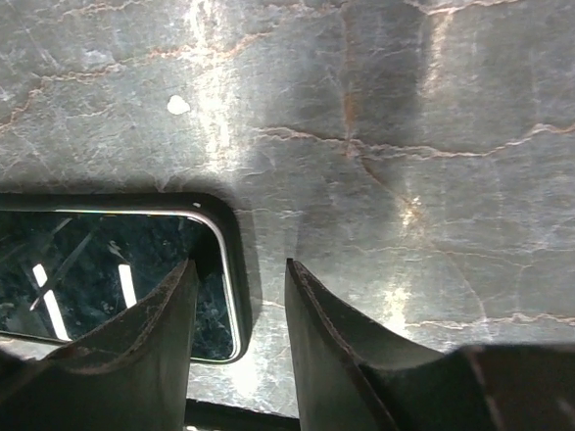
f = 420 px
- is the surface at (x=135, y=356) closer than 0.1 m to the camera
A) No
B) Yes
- B)
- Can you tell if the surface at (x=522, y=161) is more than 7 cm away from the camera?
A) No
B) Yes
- B)
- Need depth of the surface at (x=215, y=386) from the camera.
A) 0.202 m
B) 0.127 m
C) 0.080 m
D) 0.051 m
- A)
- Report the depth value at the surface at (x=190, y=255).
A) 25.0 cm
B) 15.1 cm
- B)
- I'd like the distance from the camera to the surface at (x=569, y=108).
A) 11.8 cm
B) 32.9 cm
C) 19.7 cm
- A)
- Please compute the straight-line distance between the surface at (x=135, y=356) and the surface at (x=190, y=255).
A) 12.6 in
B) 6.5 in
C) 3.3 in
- C)
